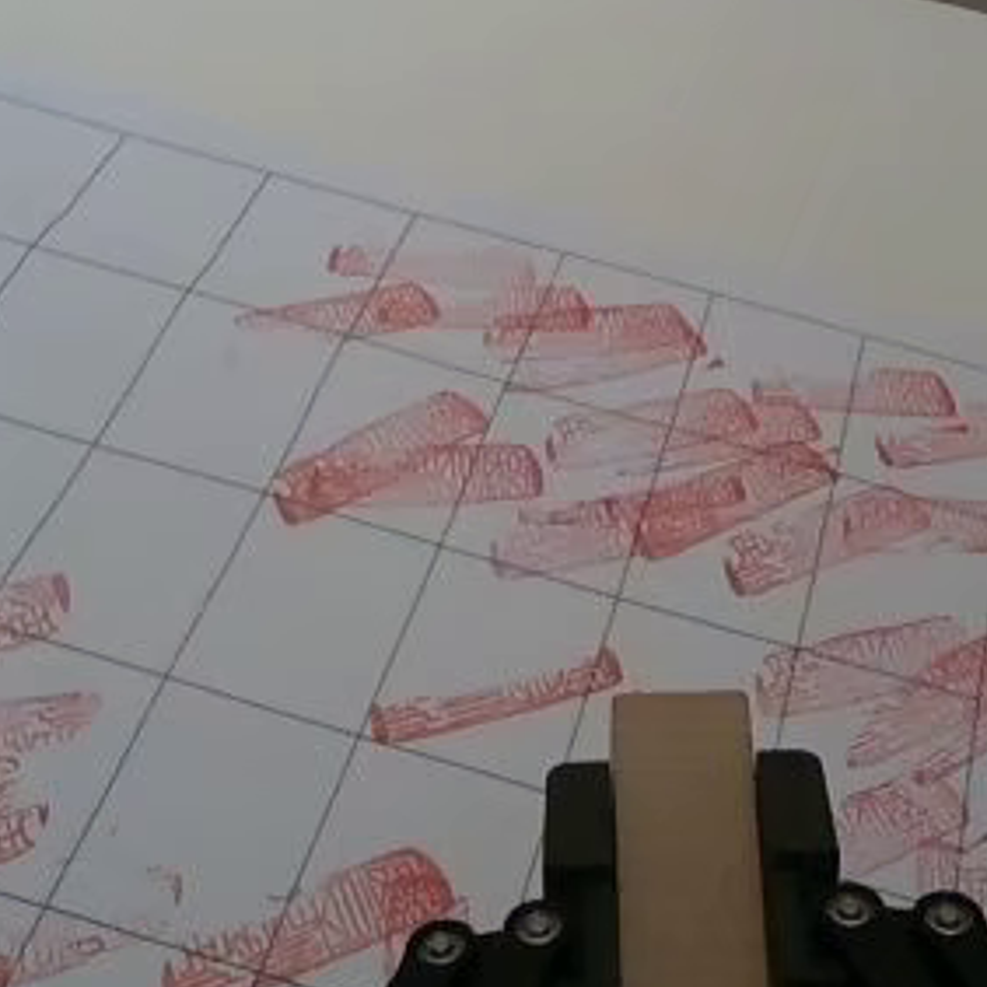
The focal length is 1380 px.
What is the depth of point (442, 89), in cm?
32.5
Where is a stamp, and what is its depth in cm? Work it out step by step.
Location: (687, 876)
Edge pixels: (618, 888), (761, 883)
Apparent size = sqrt((761 - 618)**2 + (888 - 883)**2) = 143 px
True size ~ 1.6 cm
Distance from the camera = focal length * true size / apparent size = 1380 * 1.6 / 143 = 15.4 cm
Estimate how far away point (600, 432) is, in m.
0.274
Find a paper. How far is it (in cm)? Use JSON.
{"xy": [61, 341], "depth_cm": 26.7}
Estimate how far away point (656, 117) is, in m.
0.331
